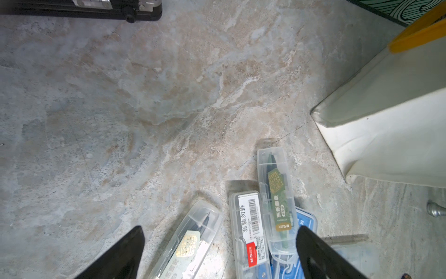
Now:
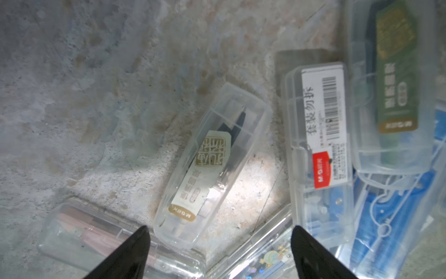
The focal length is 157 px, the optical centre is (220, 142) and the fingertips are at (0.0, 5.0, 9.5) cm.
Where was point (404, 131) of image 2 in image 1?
[287, 230]
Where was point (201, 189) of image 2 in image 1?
[177, 274]
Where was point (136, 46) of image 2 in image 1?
[146, 175]
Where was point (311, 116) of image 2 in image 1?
[244, 220]
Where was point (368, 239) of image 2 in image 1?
out of view
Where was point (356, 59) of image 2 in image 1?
[263, 191]
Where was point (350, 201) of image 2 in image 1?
[270, 274]
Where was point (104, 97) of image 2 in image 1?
[115, 205]
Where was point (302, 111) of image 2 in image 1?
[239, 218]
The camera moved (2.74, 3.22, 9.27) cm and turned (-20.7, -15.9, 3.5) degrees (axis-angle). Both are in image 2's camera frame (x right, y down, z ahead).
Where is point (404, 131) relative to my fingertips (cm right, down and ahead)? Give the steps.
Match in image 1: (287, 230)
Lens distortion: small
Corrected for the turn = (287, 230) rotated by (20.7, 15.9, -3.5) degrees = (338, 168)
Disparity in x = 338 − 404 = -66 px
Pixels from centre = 338 − 220 = 118 px
Depth = (focal length × move right − pixels from centre × move ahead) / disparity = (157 × 2.74 − 118 × 9.27) / (-66) = (430.18 − 1093.86) / (-66) = -663.68 / (-66) = 10.1 cm
Right of the camera = (x − centre x) × depth / focal length = (404 − 220) × 10.1 / 157 = 11.8 cm
Down from the camera = (y − centre y) × depth / focal length = (131 − 142) × 10.1 / 157 = -0.7 cm
Offset = (right, down, depth) − fingertips = (11.8, -0.7, 10.1) − (0.0, 5.0, 9.5) = (11.8, -5.7, 0.6) cm
Between the fingers? no
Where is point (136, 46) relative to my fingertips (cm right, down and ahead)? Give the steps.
Match in image 1: (146, 175)
Lens distortion: small, but non-square pixels can throw off triangulation
Depth by eye ≈ 11.1 cm
Right of the camera ≈ -6.0 cm
Down from the camera ≈ -6.4 cm
Offset = (right, down, depth) − fingertips = (-6.0, -6.4, 11.1) − (0.0, 5.0, 9.5) = (-6.0, -11.4, 1.6) cm
Between the fingers? no
